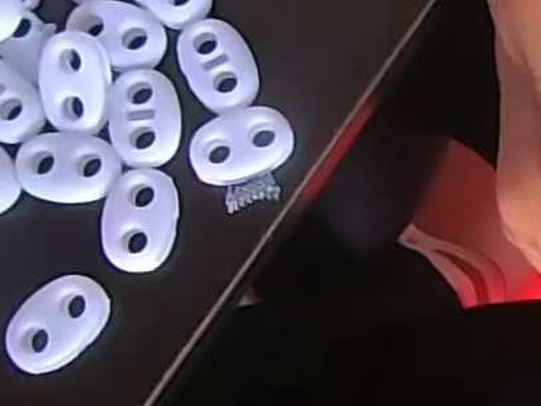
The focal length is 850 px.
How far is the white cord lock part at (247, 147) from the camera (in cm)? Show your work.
Edge pixels: (190, 163), (290, 125)
Physical size ≈ 2.3 cm
Size in the image = √((290 - 190)² + (163 - 125)²) = 107 px
Distance = focal length × physical size / size in the image = 850 × 2.3 / 107 = 18.3 cm
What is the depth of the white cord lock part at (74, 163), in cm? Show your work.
Edge pixels: (15, 167), (122, 167)
Physical size ≈ 2.3 cm
Size in the image = 122 - 15 = 107 px
Distance = focal length × physical size / size in the image = 850 × 2.3 / 107 = 18.3 cm
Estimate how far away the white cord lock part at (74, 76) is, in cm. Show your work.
Edge pixels: (76, 31), (76, 131)
Physical size ≈ 2.2 cm
Size in the image = 131 - 31 = 100 px
Distance = focal length × physical size / size in the image = 850 × 2.2 / 100 = 18.7 cm
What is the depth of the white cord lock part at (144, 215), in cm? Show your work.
Edge pixels: (140, 168), (140, 273)
Physical size ≈ 2.2 cm
Size in the image = 273 - 168 = 105 px
Distance = focal length × physical size / size in the image = 850 × 2.2 / 105 = 17.8 cm
